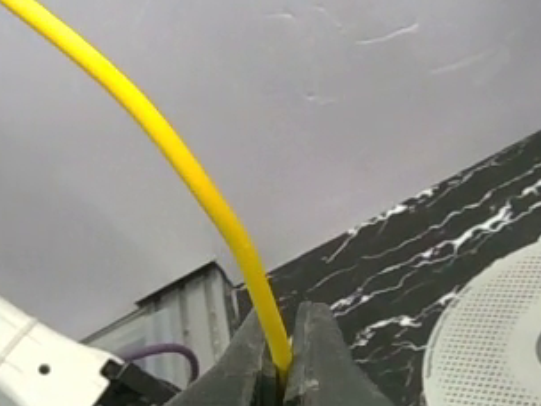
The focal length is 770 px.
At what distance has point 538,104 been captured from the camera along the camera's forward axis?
76.3cm

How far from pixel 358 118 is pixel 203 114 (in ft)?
0.50

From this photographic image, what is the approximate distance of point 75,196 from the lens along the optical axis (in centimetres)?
76.7

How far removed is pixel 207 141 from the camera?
75.7 centimetres

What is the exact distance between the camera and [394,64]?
29.24 inches

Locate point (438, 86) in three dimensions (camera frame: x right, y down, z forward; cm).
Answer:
(16.8, -11.5, 75.9)

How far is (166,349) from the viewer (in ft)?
2.42

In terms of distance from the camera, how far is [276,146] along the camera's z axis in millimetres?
769

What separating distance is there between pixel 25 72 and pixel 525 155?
46.6 cm

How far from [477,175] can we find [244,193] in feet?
0.76

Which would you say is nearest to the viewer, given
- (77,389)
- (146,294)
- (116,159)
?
(77,389)

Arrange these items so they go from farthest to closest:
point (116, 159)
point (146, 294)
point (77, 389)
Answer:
point (146, 294)
point (116, 159)
point (77, 389)

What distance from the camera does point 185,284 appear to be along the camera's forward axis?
2.736ft

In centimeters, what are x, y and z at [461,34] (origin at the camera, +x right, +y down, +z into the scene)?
(18.5, -16.2, 73.7)

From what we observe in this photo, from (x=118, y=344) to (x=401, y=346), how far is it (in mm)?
329

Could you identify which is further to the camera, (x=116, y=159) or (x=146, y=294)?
(x=146, y=294)

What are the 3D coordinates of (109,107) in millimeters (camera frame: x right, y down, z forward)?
(-147, -87, 729)

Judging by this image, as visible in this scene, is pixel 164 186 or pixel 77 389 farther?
pixel 164 186

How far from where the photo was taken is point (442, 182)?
75.6 cm

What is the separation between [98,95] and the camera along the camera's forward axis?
72.1 cm

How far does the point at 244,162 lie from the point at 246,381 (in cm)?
67.7

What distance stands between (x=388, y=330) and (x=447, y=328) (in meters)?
0.13
